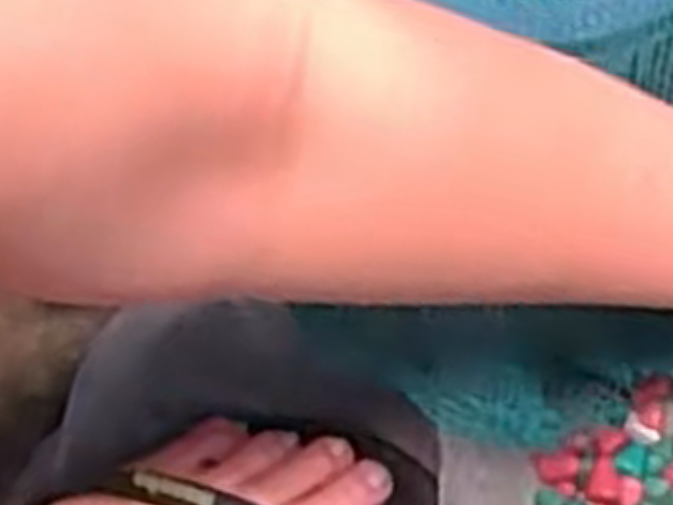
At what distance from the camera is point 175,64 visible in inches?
12.53

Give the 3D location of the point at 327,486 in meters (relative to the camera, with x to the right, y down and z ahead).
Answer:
(-0.003, 0.084, 0.559)

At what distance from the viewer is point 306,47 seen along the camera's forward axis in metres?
0.345

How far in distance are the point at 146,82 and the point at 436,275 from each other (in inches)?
4.31

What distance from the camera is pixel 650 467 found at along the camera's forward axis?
56.2 cm

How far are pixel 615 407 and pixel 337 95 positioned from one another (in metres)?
0.254

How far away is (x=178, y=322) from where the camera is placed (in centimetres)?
59.2

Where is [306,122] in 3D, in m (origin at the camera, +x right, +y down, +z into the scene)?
(-0.006, -0.029, 0.348)

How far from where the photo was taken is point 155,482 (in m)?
0.561

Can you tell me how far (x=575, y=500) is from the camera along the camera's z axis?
0.559 meters

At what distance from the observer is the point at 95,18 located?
30.6 centimetres

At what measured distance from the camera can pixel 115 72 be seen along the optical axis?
308mm

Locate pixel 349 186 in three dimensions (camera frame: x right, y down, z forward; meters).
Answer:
(0.003, -0.015, 0.362)

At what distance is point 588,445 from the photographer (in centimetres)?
56.3
